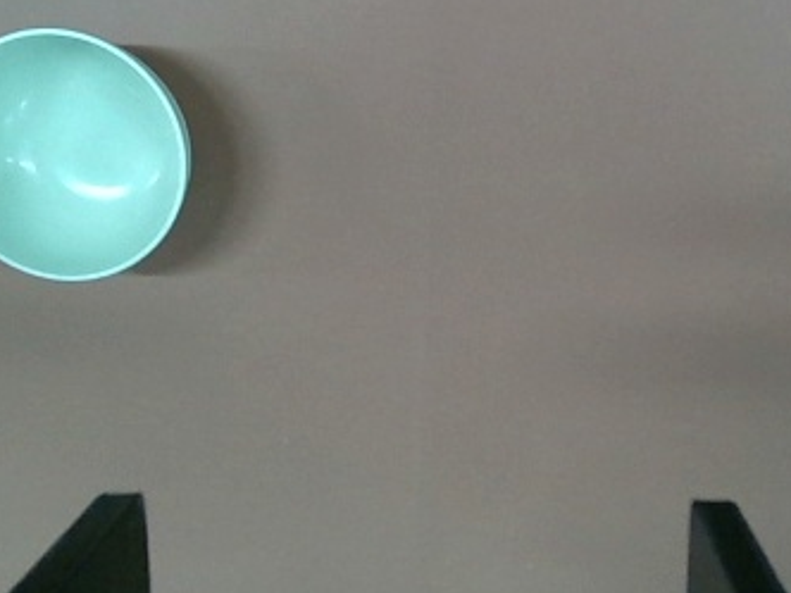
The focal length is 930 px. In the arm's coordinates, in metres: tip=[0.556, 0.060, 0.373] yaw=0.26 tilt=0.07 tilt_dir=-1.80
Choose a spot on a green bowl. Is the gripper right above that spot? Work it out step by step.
Green bowl: pixel (63, 158)
Spot straight below the gripper: (484, 171)
Gap right in the image ≈ -0.244 m
Gap up in the image ≈ 0.010 m
Image right, in the arm's axes = (cos(yaw), sin(yaw)) = (cos(0.26), sin(0.26)) = (0.966, 0.257)
Image up, in the arm's axes = (-sin(yaw), cos(yaw)) = (-0.257, 0.966)
Move = gap right × image right + gap up × image up = -0.244 × (0.966, 0.257) + 0.010 × (-0.257, 0.966) = (-0.238, -0.053) m
New position = tip + move = (0.556, 0.060) + (-0.238, -0.053) = (0.318, 0.007) m
Distance to move = √((-0.238)² + (-0.053)²) = 0.244 m
Lined up (within 0.02 m)? 0.244 ≥ 0.02, so no
